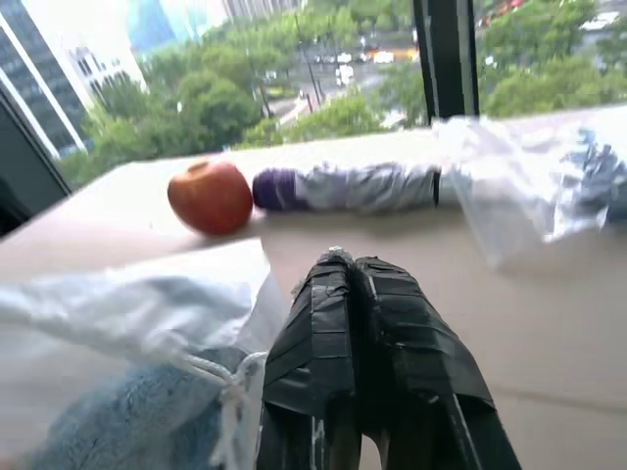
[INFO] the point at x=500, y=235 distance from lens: 30.2 cm
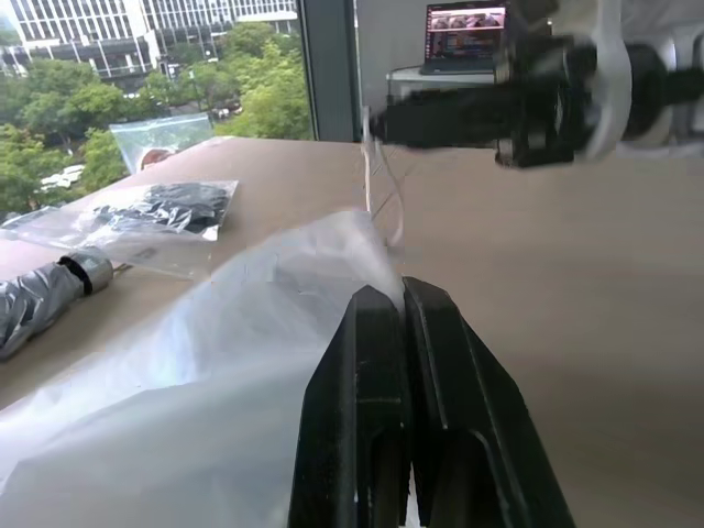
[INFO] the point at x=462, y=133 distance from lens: 20.3 cm
